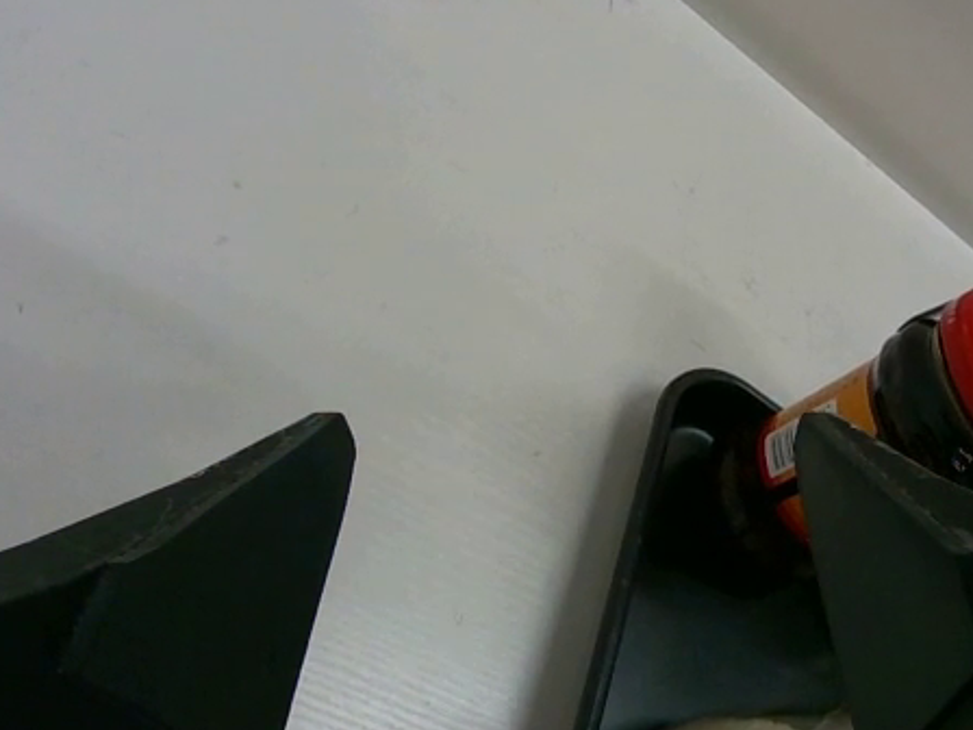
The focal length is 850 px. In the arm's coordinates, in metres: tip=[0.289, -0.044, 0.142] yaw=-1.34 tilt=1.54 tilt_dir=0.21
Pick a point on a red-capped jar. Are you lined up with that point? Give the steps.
Red-capped jar: at (967, 389)
Where the gripper would land if lowered vertically: (301, 630)
Offset right in the image ≈ 0.139 m
Offset up in the image ≈ 0.062 m
Image right, in the arm's axes = (cos(yaw), sin(yaw)) = (cos(-1.34), sin(-1.34)) = (0.229, -0.973)
Image up, in the arm's axes = (-sin(yaw), cos(yaw)) = (0.973, 0.229)
Move = offset right × image right + offset up × image up = 0.139 × (0.229, -0.973) + 0.062 × (0.973, 0.229) = (0.092, -0.121) m
Goal = tip + move = (0.289, -0.044) + (0.092, -0.121) = (0.381, -0.165) m
Distance to move = √(0.092² + (-0.121)²) = 0.152 m
Lined up (within 0.02 m)? 0.152 ≥ 0.02, so no
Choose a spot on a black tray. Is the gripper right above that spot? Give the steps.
Black tray: at (687, 650)
Where the gripper would land if lowered vertically: (301, 630)
Offset right in the image ≈ 0.139 m
Offset up in the image ≈ 0.020 m (measured parallel to the ground, though from here the point appears below the landing spot)
Image right, in the arm's axes = (cos(yaw), sin(yaw)) = (cos(-1.34), sin(-1.34)) = (0.229, -0.973)
Image up, in the arm's axes = (-sin(yaw), cos(yaw)) = (0.973, 0.229)
Move = offset right × image right + offset up × image up = 0.139 × (0.229, -0.973) + 0.020 × (0.973, 0.229) = (0.051, -0.131) m
Goal = tip + move = (0.289, -0.044) + (0.051, -0.131) = (0.340, -0.175) m
Distance to move = √(0.051² + (-0.131)²) = 0.141 m
Lined up (within 0.02 m)? 0.141 ≥ 0.02, so no
